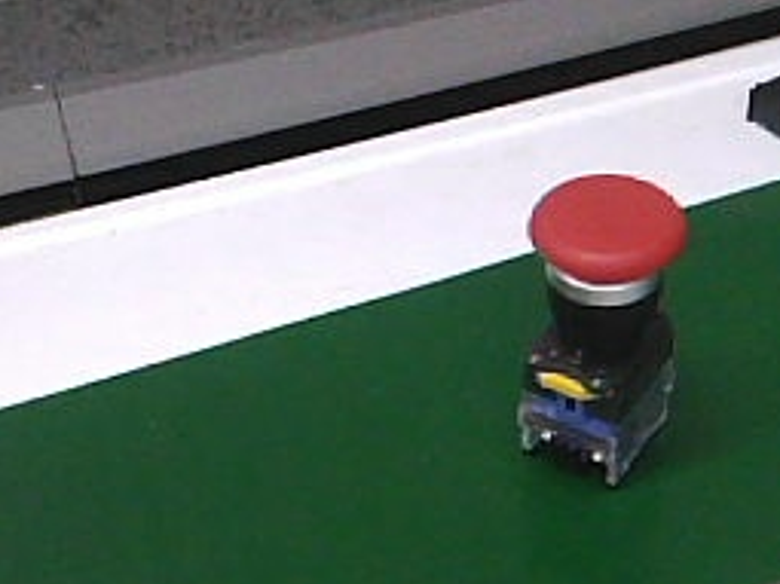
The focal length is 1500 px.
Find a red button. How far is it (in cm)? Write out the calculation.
Pixel: (607, 230)
Opposite edges: (530, 229), (686, 229)
Size in pixels = 686 − 530 = 156 px
Actual size ≈ 3.5 cm
Distance = focal length × actual size / size in pixels = 1500 × 3.5 / 156 = 33.7 cm
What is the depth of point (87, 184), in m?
0.612
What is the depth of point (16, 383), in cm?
54.1
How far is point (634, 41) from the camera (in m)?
0.658
